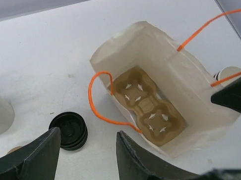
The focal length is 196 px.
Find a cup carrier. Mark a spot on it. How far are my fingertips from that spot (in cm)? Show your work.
Where the fingertips would meet: at (87, 133), depth ≈ 14.9 cm
Cup carrier: at (148, 106), depth ≈ 47.0 cm
Ahead = object depth − fingertip depth = 47.0 − 14.9 = 32.1 cm
Right of the fingertips ≈ 13.5 cm
Down from the fingertips ≈ -2.8 cm
Straight-line distance = √(ahead² + right² + down²) = √(32.1² + 13.5² + (-2.8)²) = 34.9 cm
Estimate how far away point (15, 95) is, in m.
0.565
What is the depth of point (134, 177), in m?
0.079
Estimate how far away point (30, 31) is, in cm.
62.8
